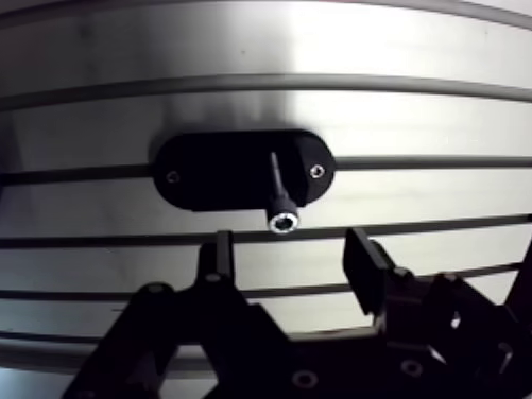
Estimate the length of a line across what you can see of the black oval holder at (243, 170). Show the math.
Physical size: about 10.3 cm
Edges: (153, 181), (332, 181)
Size in the image = 332 - 153 = 179 px
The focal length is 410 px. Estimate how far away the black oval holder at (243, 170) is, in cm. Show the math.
Depth = focal length * physical size / size in the image = 410 * 10.3 / 179 = 23.6 cm
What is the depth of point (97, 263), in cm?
27.2
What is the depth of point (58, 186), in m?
0.24
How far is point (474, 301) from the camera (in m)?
0.11
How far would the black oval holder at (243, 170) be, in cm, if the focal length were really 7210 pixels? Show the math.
Depth = focal length * physical size / size in the image = 7210 * 10.3 / 179 = 414.9 cm
